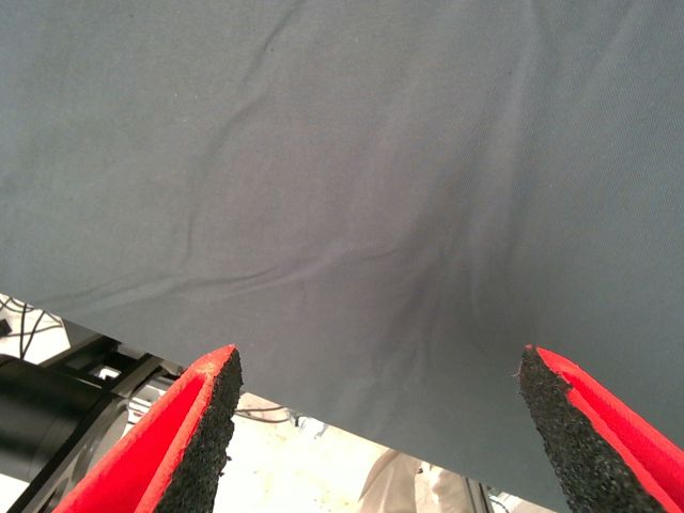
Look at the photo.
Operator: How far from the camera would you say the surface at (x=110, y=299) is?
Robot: About 265 mm.
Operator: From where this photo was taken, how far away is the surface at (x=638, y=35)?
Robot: About 202 mm.
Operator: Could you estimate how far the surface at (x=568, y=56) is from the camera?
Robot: About 206 mm.
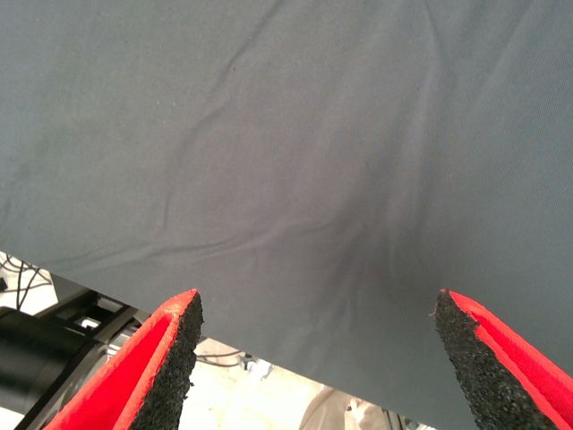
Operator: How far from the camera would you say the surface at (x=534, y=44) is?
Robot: About 218 mm.
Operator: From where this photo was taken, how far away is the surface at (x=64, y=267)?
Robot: About 281 mm.
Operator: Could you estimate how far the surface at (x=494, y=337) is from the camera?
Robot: About 77 mm.
